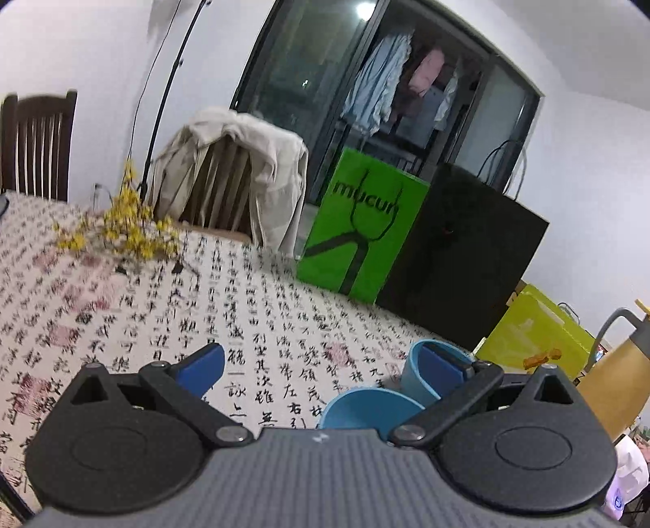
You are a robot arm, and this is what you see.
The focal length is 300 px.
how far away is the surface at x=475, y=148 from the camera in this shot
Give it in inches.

89.0 in

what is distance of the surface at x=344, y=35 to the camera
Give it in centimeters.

162.3 cm

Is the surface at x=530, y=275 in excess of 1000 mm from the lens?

yes

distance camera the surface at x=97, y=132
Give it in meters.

1.091 m

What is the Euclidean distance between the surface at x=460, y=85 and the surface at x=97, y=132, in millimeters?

3113 mm

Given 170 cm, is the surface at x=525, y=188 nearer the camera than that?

no

